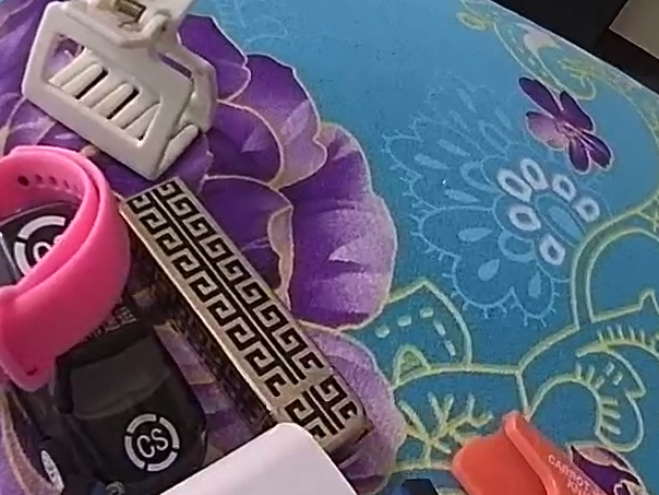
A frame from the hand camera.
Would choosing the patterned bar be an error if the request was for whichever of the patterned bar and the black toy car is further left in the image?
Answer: Yes.
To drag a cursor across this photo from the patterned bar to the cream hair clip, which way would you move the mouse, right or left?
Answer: Left.
